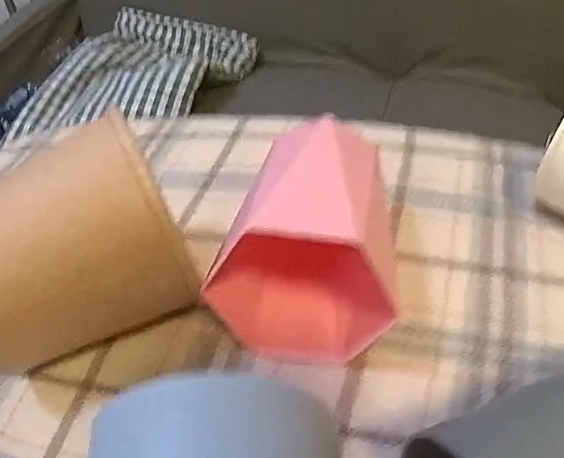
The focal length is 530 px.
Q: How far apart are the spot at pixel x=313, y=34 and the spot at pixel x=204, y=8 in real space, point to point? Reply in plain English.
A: The straight-line distance between the spot at pixel x=313, y=34 and the spot at pixel x=204, y=8 is 19.0 centimeters.
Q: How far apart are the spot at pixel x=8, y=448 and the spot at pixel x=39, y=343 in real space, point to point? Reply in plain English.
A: A straight line from the spot at pixel x=8, y=448 to the spot at pixel x=39, y=343 would be 4.7 centimeters long.
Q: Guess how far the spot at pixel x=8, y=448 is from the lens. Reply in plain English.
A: Measured from the camera, the spot at pixel x=8, y=448 is 17.4 centimeters away.
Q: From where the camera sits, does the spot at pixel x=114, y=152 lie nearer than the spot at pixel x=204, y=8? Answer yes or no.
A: yes
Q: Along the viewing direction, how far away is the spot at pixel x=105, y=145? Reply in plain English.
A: The camera is separated from the spot at pixel x=105, y=145 by 17.3 centimeters.
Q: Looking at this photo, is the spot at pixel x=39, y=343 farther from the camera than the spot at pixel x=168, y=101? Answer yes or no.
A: no
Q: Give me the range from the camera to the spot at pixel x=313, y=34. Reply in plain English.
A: The distance between the camera and the spot at pixel x=313, y=34 comes out to 84.2 centimeters.
